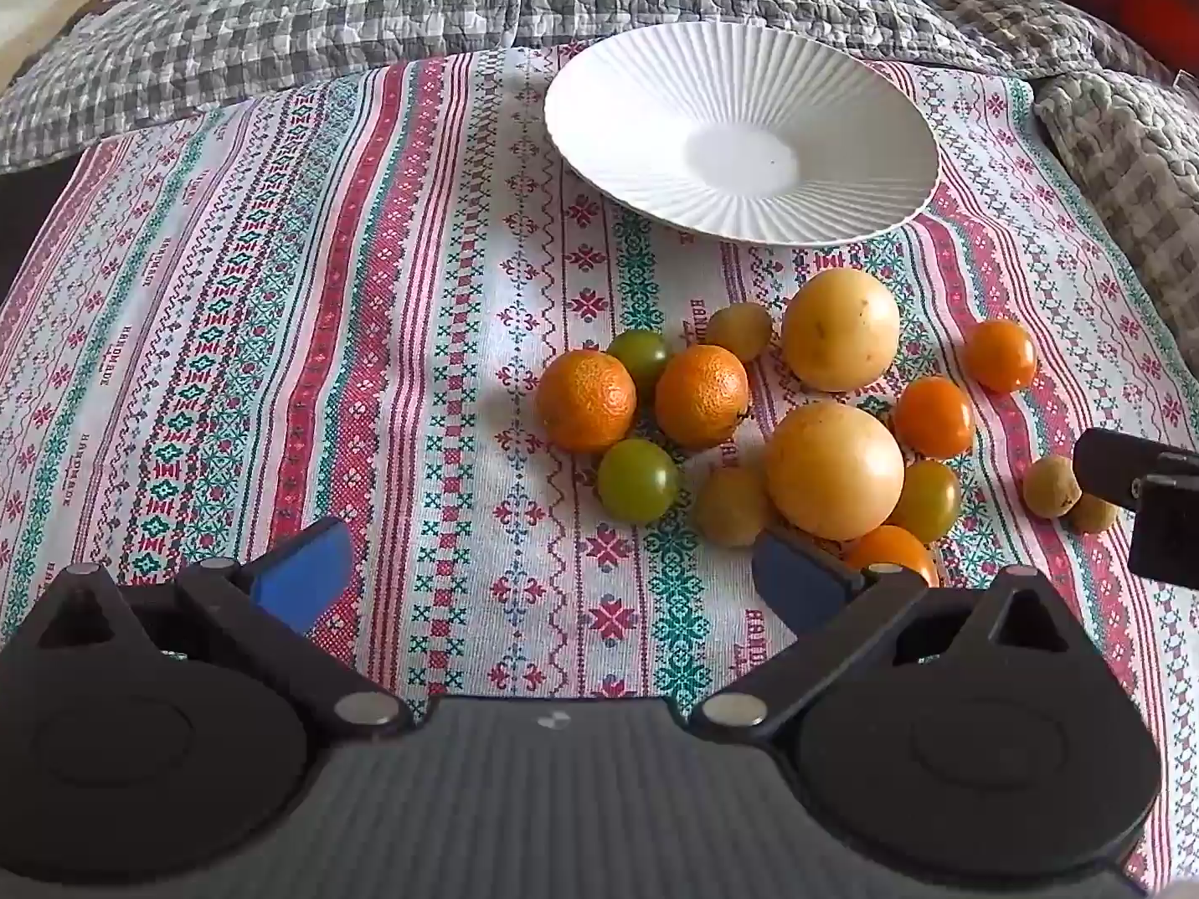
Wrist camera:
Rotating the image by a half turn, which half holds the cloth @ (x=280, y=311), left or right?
right
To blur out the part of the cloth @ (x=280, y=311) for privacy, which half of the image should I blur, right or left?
left
